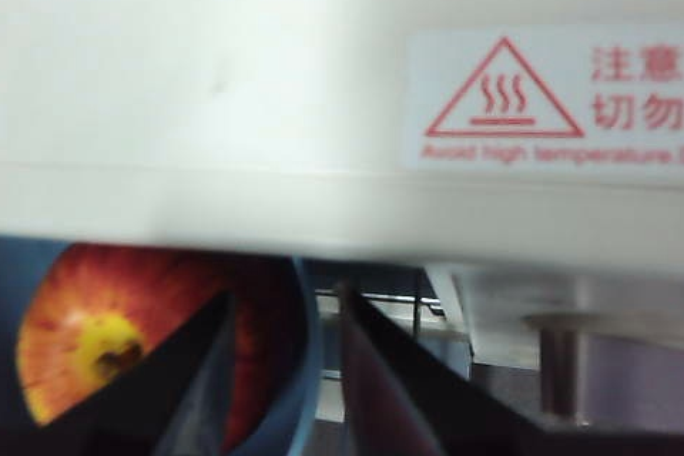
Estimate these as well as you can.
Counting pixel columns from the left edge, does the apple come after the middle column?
no
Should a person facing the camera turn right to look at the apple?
yes
